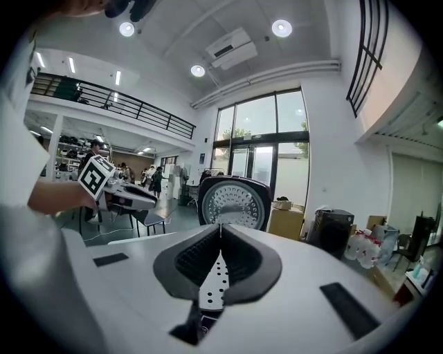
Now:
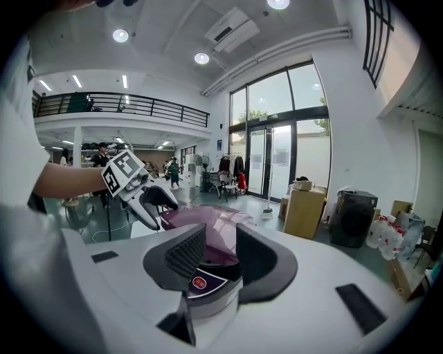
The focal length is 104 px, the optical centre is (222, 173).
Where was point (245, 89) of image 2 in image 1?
[233, 107]
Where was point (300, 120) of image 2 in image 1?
[282, 143]
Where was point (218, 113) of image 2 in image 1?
[204, 127]
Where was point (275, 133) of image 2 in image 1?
[257, 153]
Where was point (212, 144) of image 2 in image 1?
[195, 157]
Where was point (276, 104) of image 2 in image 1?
[260, 125]
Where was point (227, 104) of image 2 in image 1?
[214, 120]
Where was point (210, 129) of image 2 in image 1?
[195, 142]
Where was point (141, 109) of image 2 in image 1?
[128, 110]
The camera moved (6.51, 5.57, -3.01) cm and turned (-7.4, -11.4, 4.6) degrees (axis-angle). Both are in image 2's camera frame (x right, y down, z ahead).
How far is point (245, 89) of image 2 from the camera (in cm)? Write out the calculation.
In image 1: (233, 107)
Lens distortion: too large to triangulate
Depth by eye ≈ 359.6 cm
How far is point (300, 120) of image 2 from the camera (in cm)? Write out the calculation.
In image 1: (282, 143)
Lens distortion: too large to triangulate
Depth by eye ≈ 231.0 cm
